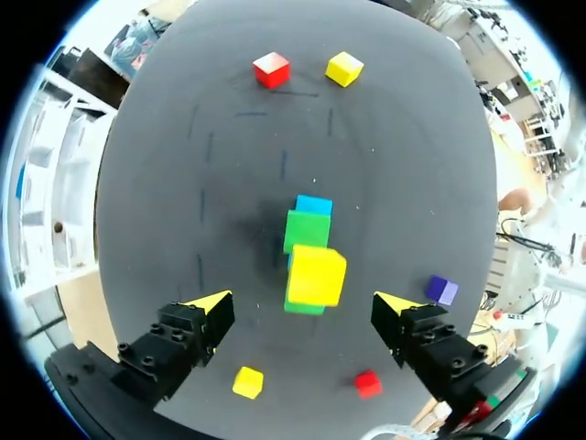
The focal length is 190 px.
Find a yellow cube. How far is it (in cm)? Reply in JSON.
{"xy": [318, 268], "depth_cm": 10.5}
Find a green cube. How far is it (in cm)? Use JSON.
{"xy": [308, 229], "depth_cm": 13.3}
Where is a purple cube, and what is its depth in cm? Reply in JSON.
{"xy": [442, 291], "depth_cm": 17.9}
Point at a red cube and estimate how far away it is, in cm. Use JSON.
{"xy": [271, 68], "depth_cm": 15.3}
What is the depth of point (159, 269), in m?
0.18
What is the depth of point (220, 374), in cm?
19.4
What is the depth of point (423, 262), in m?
0.20
